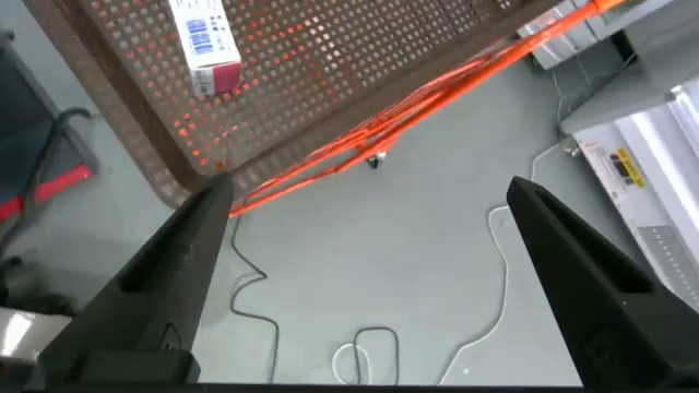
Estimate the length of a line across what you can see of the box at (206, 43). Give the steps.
Physical size ≈ 4.2 cm
Edges: (183, 50), (233, 36)
Size in pixels = sqrt((233 - 183)^2 + (50 - 36)^2) = 52 px
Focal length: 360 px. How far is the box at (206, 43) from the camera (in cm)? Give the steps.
Depth = focal length * physical size / size in pixels = 360 * 4.2 / 52 = 29.1 cm
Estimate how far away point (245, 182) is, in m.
0.30
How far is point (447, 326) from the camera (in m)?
1.25
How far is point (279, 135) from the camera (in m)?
0.37
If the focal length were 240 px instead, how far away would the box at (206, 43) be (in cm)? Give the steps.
Depth = focal length * physical size / size in pixels = 240 * 4.2 / 52 = 19.4 cm
